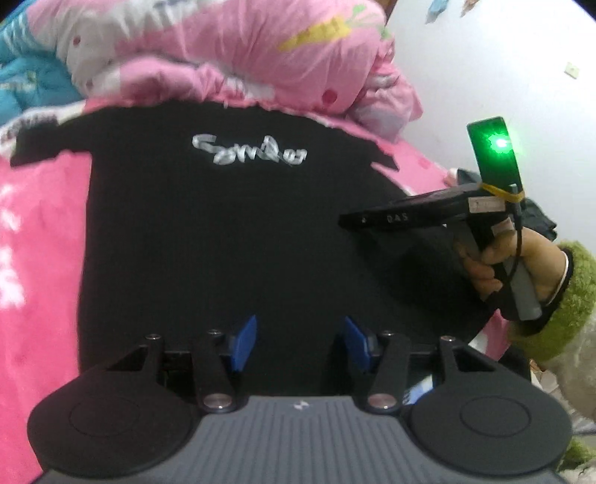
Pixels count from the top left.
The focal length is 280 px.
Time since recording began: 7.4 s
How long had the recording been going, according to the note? The recording had been going for 7.4 seconds.
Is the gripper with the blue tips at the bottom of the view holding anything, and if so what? Nothing that can be seen
quick q: the bunched pink quilt near (x=261, y=48) under 0.81 m from the cam? Yes.
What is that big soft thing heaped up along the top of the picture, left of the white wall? It is a bunched-up pink quilt with colorful patterns on it.
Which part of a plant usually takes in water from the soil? The roots
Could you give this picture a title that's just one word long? Laundry
Let me check the distance from the spot at (x=100, y=124) to the spot at (x=280, y=101). I need it in m. Just the number. 0.451
How far from the camera would you say the spot at (x=100, y=124) is, in m? Just the number. 0.291
